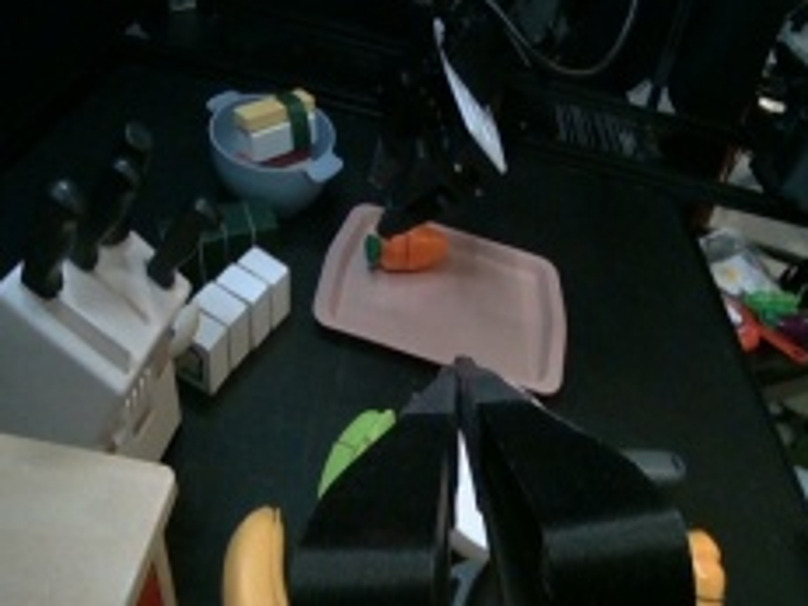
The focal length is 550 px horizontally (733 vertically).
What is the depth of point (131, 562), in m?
0.213
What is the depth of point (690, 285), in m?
0.600
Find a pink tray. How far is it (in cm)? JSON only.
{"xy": [494, 306], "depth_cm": 51.7}
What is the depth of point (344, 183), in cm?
59.7
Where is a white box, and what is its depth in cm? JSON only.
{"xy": [257, 260], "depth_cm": 44.4}
